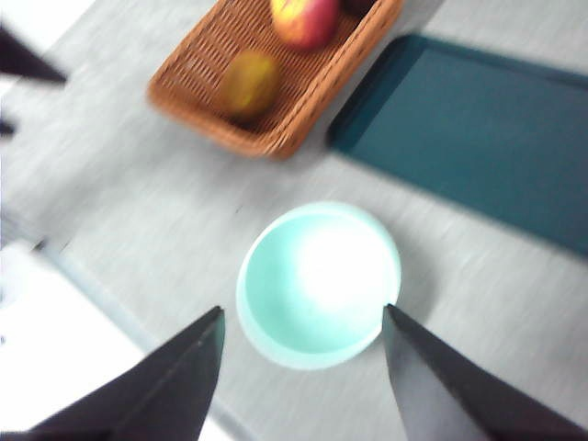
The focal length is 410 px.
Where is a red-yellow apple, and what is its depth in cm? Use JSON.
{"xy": [305, 17], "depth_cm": 41.2}
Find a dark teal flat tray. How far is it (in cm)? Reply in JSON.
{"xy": [479, 130], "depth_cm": 36.9}
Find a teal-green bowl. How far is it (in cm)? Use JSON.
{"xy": [319, 284], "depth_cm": 35.9}
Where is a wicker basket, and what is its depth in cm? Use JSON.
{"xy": [277, 77], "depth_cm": 43.3}
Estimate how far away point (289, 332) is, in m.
0.326
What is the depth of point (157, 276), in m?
0.413
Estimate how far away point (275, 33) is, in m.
0.498
